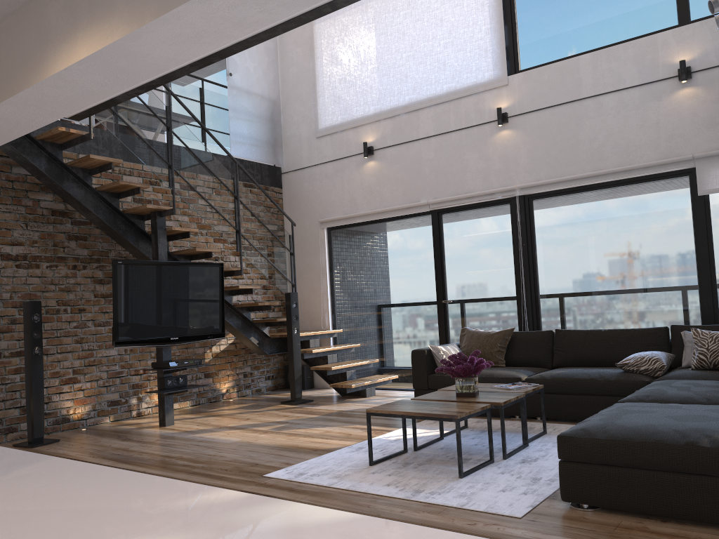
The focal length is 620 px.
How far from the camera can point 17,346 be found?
18.1ft

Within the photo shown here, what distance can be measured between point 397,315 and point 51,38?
4.96 meters

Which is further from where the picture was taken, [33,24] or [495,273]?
[495,273]

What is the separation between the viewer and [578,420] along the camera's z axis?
492 cm

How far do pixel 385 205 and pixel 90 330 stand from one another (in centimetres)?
349

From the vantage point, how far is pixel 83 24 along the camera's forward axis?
291 cm

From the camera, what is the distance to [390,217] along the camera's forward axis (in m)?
7.39

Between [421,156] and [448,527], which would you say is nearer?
[448,527]

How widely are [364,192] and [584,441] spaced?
5.16m

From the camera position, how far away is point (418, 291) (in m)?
7.17

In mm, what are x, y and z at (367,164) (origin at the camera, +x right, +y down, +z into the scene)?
(98, -1386, 7533)

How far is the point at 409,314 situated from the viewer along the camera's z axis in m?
7.25

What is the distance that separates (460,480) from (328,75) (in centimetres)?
587

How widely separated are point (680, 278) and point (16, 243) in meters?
5.94

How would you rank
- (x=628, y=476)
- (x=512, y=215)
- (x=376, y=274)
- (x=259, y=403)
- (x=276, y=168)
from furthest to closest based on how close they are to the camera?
(x=276, y=168), (x=376, y=274), (x=259, y=403), (x=512, y=215), (x=628, y=476)

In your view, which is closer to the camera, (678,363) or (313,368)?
(678,363)

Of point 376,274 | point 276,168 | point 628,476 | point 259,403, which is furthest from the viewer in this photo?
point 276,168

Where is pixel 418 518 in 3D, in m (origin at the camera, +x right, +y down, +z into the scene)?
(0.27, 1.10, 2.86)

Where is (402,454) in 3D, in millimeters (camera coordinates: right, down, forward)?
(284, 1156, 4101)

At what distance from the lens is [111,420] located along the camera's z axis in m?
6.17

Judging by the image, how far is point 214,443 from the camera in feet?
15.8

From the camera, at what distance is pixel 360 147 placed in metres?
7.60

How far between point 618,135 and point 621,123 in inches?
4.4
